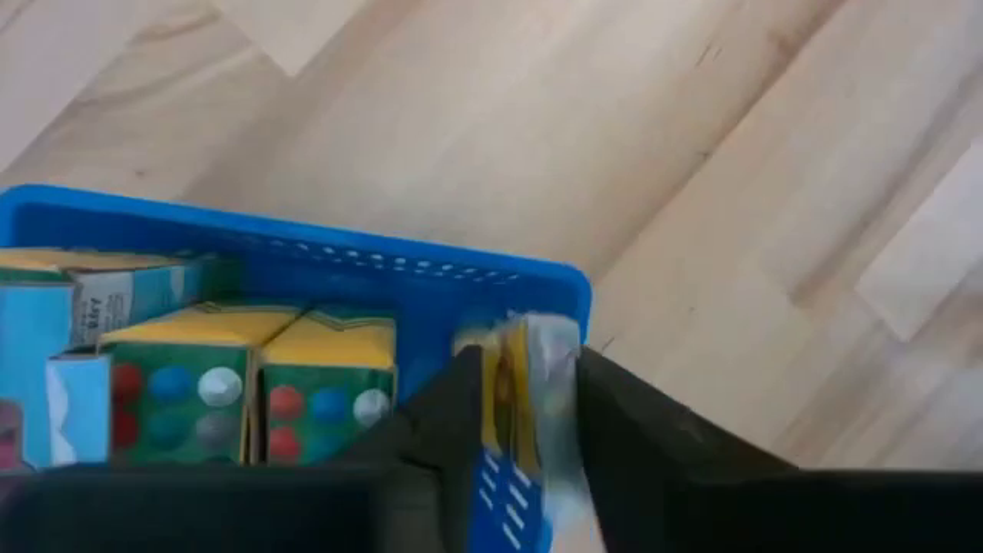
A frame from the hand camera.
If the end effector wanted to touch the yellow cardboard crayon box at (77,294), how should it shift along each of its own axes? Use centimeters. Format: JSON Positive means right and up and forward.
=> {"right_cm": -8.0, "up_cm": 2.4, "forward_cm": -1.9}
